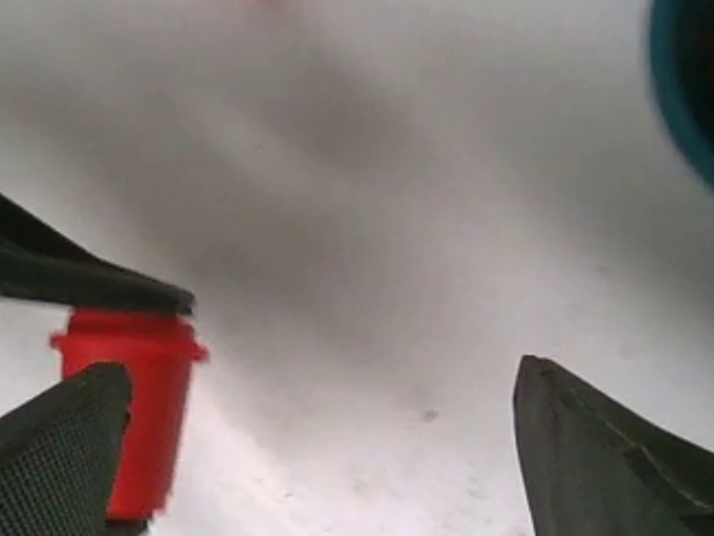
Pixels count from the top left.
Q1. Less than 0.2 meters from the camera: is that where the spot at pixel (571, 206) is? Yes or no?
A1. No.

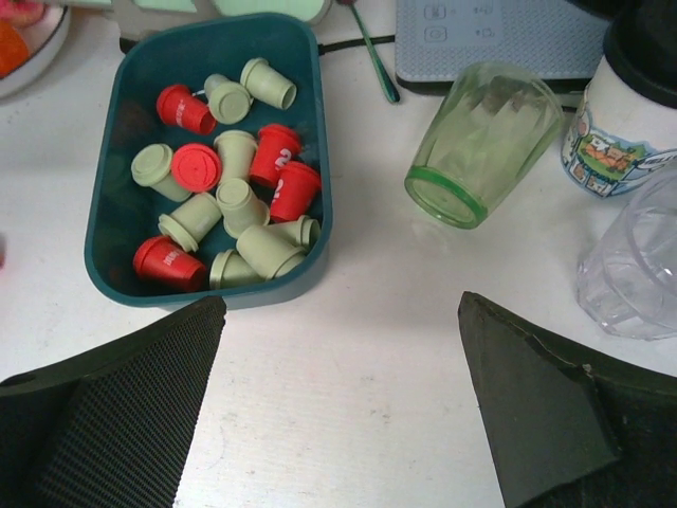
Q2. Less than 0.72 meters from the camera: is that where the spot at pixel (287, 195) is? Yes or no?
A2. Yes.

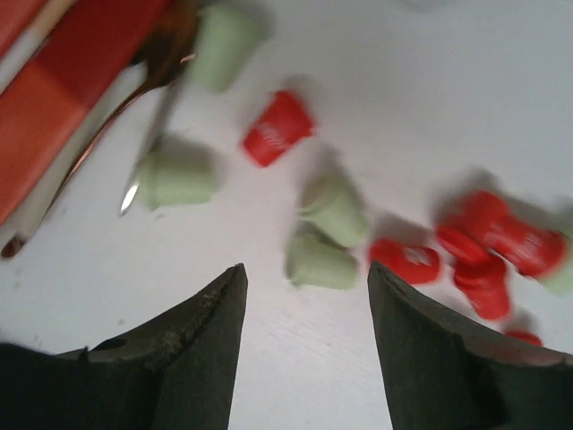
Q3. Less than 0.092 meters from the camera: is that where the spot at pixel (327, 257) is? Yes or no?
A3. No.

